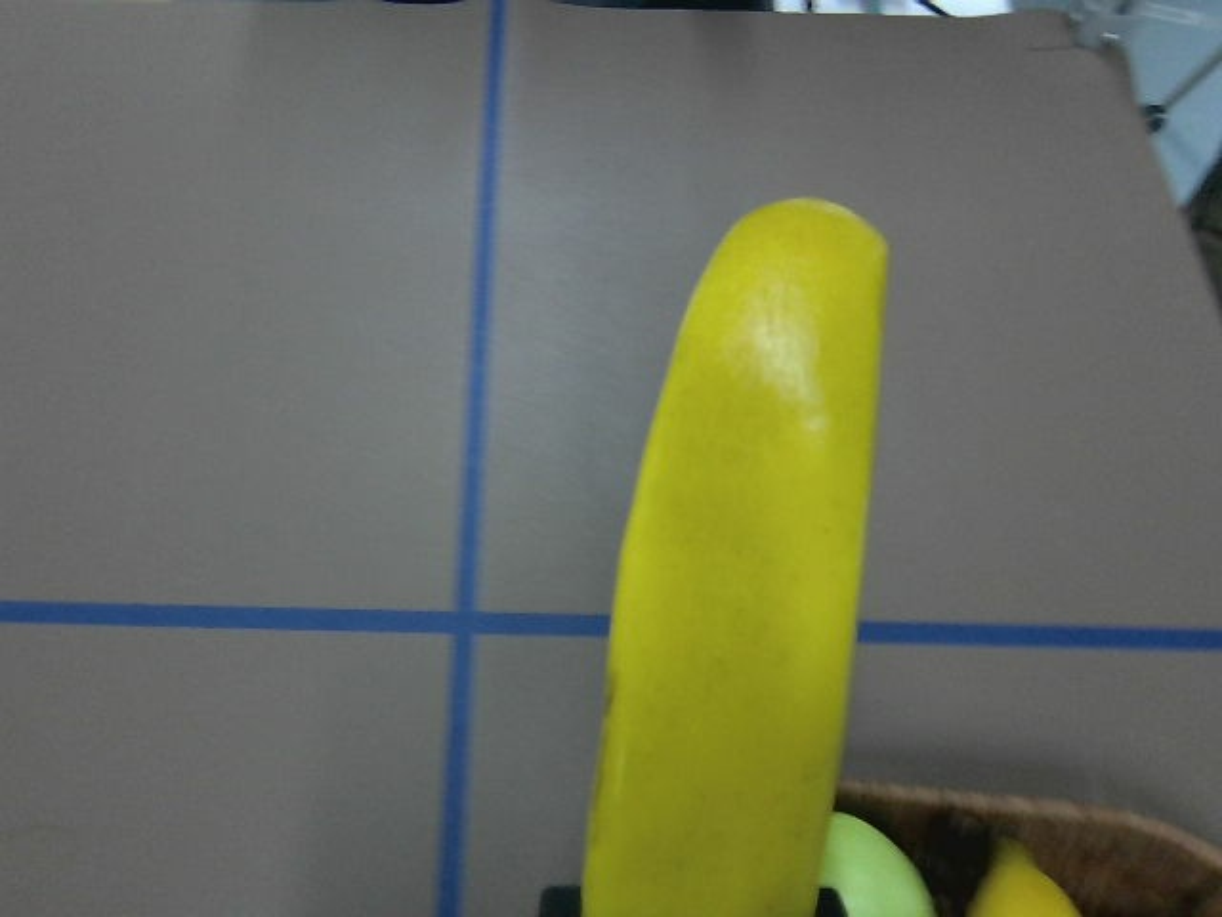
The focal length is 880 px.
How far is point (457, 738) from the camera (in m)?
0.398
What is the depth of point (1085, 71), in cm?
54.4
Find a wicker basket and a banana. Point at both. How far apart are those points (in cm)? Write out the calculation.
Wicker basket: at (1131, 849), depth ≈ 30.2 cm
Banana: at (715, 839), depth ≈ 12.6 cm
Offset in the image plane ≈ 18.3 cm
Depth offset = 30.2 - 12.6 = 17.6 cm
Straight-line distance = √(offset in the image plane² + depth offset²) = √(18.3² + 17.6²) = 25.4 cm
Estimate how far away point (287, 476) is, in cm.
45.6
